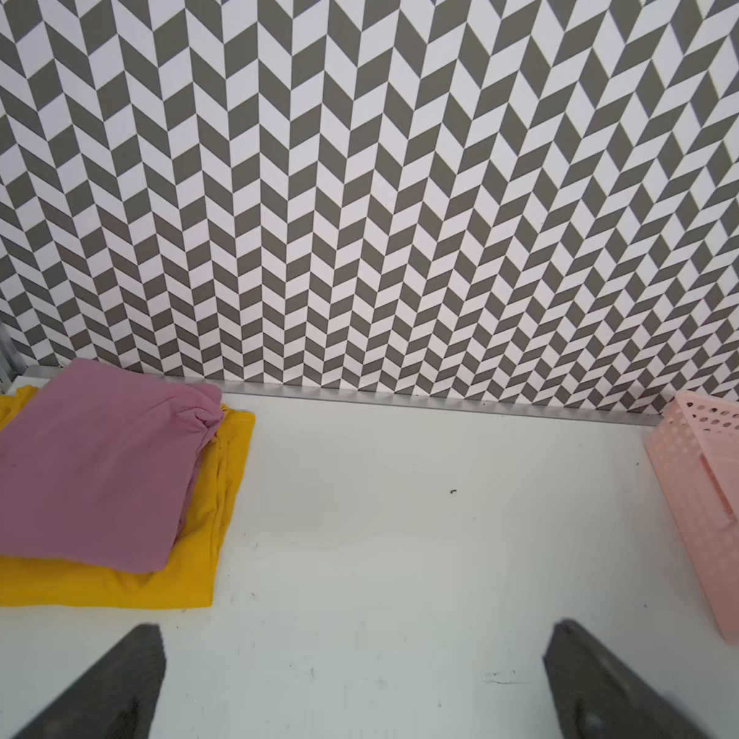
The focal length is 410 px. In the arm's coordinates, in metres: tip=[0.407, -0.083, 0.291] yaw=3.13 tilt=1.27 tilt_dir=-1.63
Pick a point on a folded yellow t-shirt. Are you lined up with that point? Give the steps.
Folded yellow t-shirt: pixel (66, 585)
Spot straight below the gripper: below the image
Error right in the image: about -0.167 m
Error up in the image: about 0.097 m
Image right, in the arm's axes = (cos(yaw), sin(yaw)) = (cos(3.13), sin(3.13)) = (-1.000, 0.012)
Image up, in the arm's axes = (-sin(yaw), cos(yaw)) = (-0.012, -1.000)
Move = error right * image right + error up * image up = -0.167 * (-1.000, 0.012) + 0.097 * (-0.012, -1.000) = (0.166, -0.099) m
New position = tip + move = (0.407, -0.083) + (0.166, -0.099) = (0.573, -0.182) m
Length of the move = sqrt(0.166^2 + (-0.099)^2) = 0.193 m
Lined up (within 0.02 m)? 0.193 >= 0.02, so no
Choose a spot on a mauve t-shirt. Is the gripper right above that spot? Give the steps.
Mauve t-shirt: pixel (74, 467)
Spot straight below the gripper: below the image
Error right in the image: about -0.184 m
Error up in the image: about 0.178 m
Image right, in the arm's axes = (cos(yaw), sin(yaw)) = (cos(3.13), sin(3.13)) = (-1.000, 0.012)
Image up, in the arm's axes = (-sin(yaw), cos(yaw)) = (-0.012, -1.000)
Move = error right * image right + error up * image up = -0.184 * (-1.000, 0.012) + 0.178 * (-0.012, -1.000) = (0.182, -0.180) m
New position = tip + move = (0.407, -0.083) + (0.182, -0.180) = (0.589, -0.263) m
Length of the move = sqrt(0.182^2 + (-0.180)^2) = 0.256 m
Lined up (within 0.02 m)? 0.256 >= 0.02, so no
